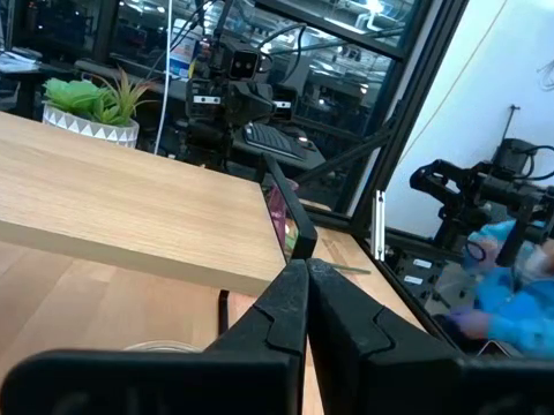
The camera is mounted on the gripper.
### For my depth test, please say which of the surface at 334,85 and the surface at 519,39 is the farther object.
surface at 334,85

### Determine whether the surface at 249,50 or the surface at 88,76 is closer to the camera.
surface at 249,50

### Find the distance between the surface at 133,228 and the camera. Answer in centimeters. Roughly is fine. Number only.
21

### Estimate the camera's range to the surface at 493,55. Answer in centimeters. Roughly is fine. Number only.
250

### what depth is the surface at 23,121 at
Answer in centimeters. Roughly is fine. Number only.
33

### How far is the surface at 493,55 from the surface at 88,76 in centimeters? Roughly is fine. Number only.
254

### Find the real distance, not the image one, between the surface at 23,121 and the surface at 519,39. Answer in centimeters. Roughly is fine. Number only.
292

